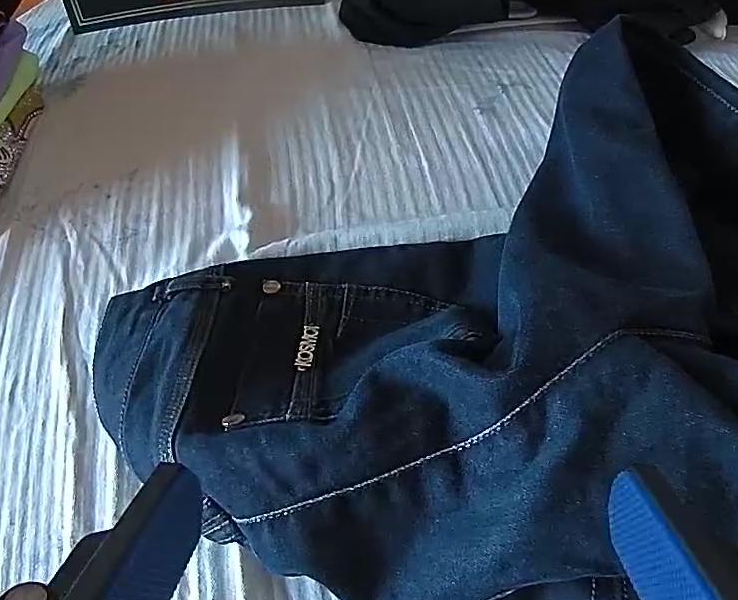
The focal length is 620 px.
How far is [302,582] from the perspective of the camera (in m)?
0.26

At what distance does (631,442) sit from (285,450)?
12.0 cm

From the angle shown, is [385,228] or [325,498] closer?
[325,498]

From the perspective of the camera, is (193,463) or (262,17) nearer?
(193,463)

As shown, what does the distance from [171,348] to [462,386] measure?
14.9 cm

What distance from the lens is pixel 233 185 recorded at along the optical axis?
1.314 ft

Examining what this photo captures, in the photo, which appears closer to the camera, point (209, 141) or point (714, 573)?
point (714, 573)

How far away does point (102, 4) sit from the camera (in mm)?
532

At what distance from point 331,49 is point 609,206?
309 millimetres

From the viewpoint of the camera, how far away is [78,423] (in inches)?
12.07

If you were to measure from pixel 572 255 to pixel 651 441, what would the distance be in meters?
0.11

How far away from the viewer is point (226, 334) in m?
0.29

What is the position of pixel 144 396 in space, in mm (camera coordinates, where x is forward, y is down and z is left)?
(265, 43, 102)

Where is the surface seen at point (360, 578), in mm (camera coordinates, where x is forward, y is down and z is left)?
(213, 103, 4)

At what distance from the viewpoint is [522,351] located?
0.652ft

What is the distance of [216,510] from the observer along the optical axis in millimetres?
229

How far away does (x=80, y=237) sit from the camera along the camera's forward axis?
387 millimetres
